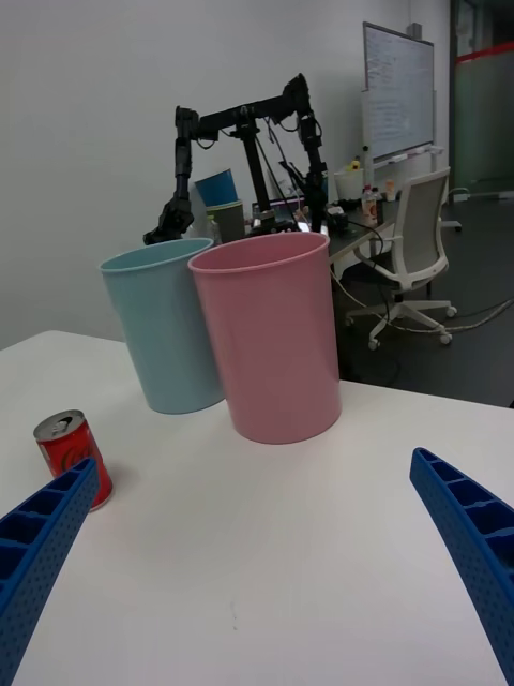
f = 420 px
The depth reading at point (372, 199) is 213 centimetres.
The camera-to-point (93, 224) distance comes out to 175 centimetres.
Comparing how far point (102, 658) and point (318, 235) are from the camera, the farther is point (318, 235).
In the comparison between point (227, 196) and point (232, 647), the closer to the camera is point (232, 647).
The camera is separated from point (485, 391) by 201 centimetres.
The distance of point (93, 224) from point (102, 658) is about 171 centimetres.
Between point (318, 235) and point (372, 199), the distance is 182 centimetres.
